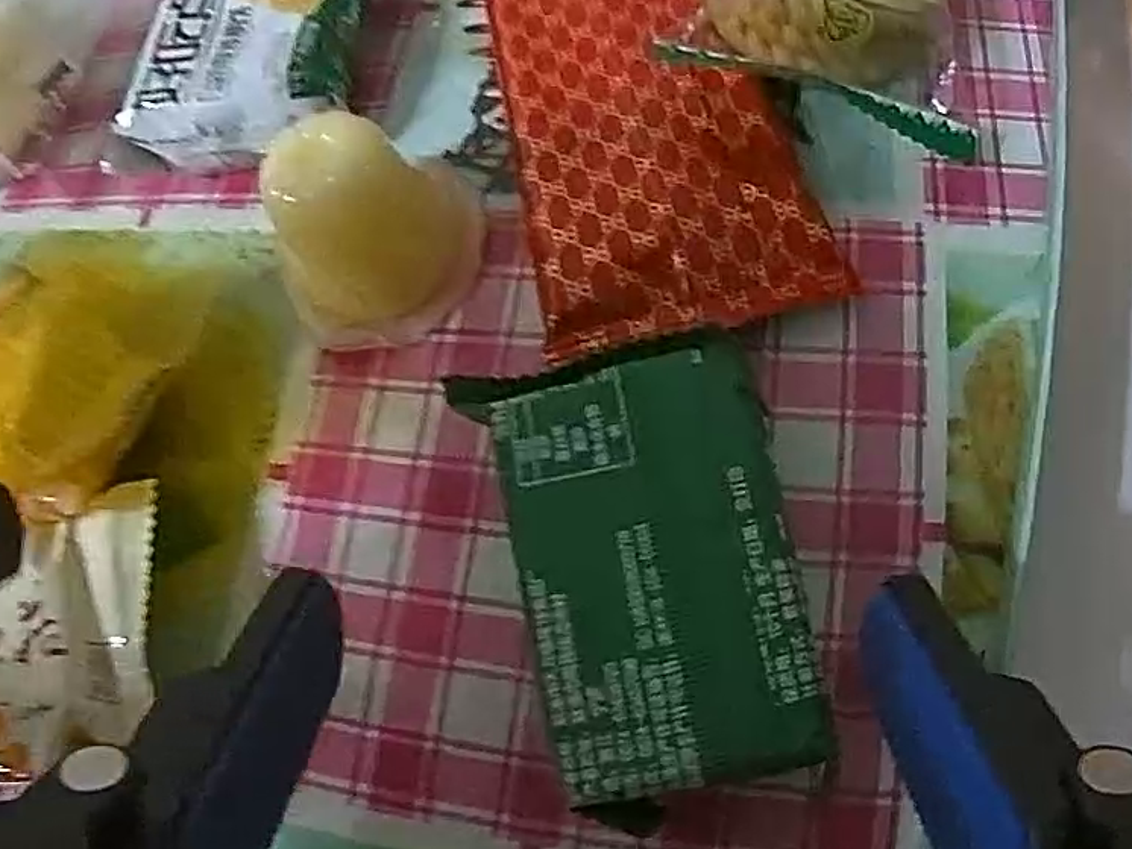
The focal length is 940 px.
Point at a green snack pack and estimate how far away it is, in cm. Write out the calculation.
Location: (647, 528)
Edges: (524, 596), (790, 538)
Size in the image = √((790 − 524)² + (596 − 538)²) = 272 px
Physical size ≈ 4.1 cm
Distance from the camera = focal length × physical size ÷ size in the image = 940 × 4.1 ÷ 272 = 14.2 cm
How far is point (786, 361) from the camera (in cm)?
17.1
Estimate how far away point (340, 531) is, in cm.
17.3
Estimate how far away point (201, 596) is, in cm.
17.2
